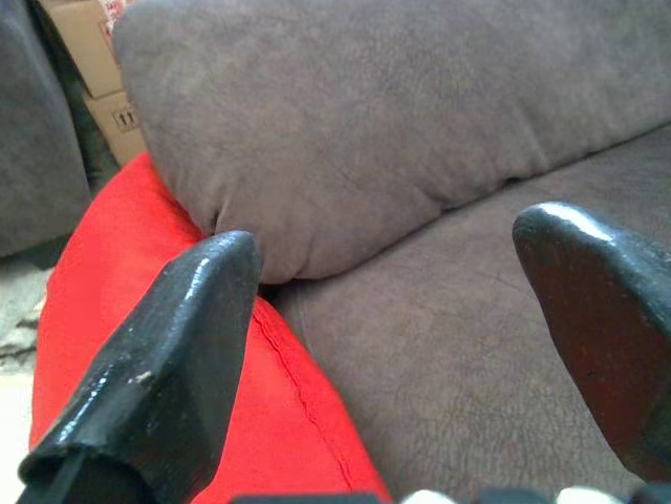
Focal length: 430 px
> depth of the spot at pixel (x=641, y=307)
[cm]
Roughly 6.3 cm.
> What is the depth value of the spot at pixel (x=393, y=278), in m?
Roughly 0.260 m.
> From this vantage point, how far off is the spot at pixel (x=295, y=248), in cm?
Roughly 25.0 cm.
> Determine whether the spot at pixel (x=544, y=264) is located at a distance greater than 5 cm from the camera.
Yep.
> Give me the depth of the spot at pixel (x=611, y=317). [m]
Roughly 0.071 m.
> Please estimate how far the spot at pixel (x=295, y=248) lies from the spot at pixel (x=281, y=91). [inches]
Roughly 3.7 in.
